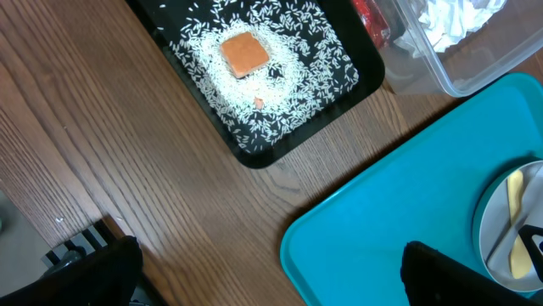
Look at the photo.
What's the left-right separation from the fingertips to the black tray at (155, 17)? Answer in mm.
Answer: left: 121 mm
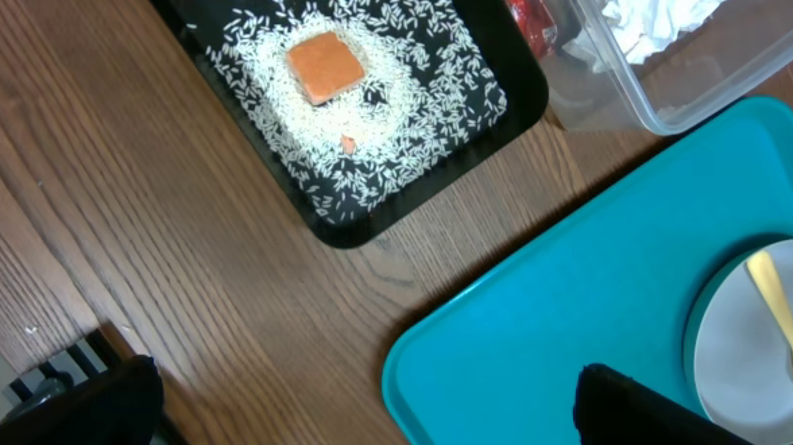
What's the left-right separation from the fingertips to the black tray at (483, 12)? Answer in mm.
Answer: right: 78 mm
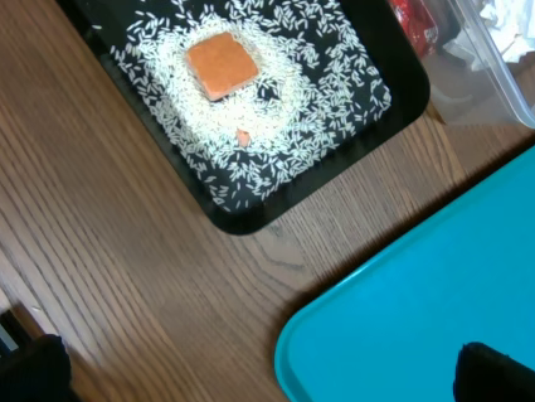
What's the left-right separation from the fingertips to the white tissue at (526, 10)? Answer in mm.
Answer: right: 192 mm
